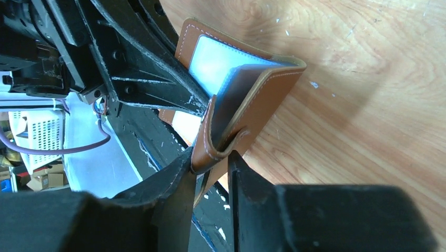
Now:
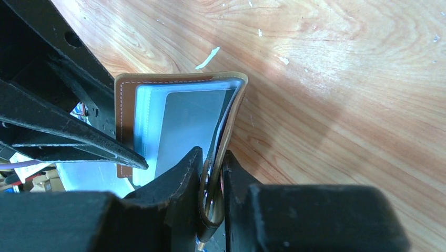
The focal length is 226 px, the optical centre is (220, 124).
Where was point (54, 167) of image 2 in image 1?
[61, 162]
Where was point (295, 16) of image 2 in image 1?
[328, 48]
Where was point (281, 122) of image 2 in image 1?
[306, 138]
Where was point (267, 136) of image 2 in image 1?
[292, 149]
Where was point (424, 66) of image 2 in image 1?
[439, 102]
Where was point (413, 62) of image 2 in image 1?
[429, 98]
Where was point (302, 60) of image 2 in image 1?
[331, 86]
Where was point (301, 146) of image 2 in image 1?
[322, 161]
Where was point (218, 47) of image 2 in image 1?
hidden
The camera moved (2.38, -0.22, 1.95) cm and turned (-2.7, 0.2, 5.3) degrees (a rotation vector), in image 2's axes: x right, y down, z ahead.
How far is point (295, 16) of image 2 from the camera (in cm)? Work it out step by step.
Match in image 1: (328, 48)
Lens distortion: small
Without the rotation = (328, 48) rotated by (2.7, -0.2, -5.3) degrees = (321, 26)
Shift in x = 321 - 295 = 26 px
Pixels from centre = 321 - 220 = 101 px
Depth = (focal length * move right - pixels from centre * move ahead) / shift = (226 * 2.38 - 101 * 1.95) / 26 = (537.88 - 196.95) / 26 = 340.93 / 26 = 13.1 cm
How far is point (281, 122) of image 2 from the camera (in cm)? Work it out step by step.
Match in image 1: (306, 138)
Lens distortion: small
Without the rotation = (306, 138) rotated by (2.7, -0.2, -5.3) degrees = (305, 119)
Shift in x = 305 - 281 = 24 px
Pixels from centre = 305 - 220 = 85 px
Depth = (focal length * move right - pixels from centre * move ahead) / shift = (226 * 2.38 - 85 * 1.95) / 24 = (537.88 - 165.75) / 24 = 372.13 / 24 = 15.5 cm
